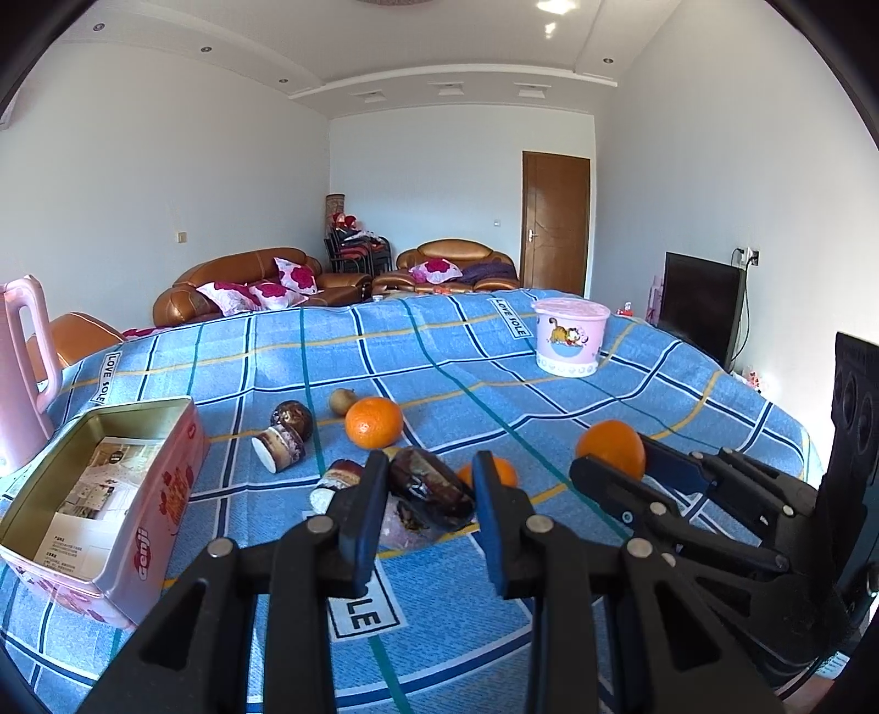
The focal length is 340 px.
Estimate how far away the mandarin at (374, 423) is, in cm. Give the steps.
Actual size ≈ 4.7 cm
Edge pixels: (344, 423), (403, 423)
Apparent size = 403 - 344 = 59 px
Depth = focal length × actual size / apparent size = 340 × 4.7 / 59 = 27.1 cm
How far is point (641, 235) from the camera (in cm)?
264.0
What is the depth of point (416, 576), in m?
0.158
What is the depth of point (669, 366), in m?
0.338
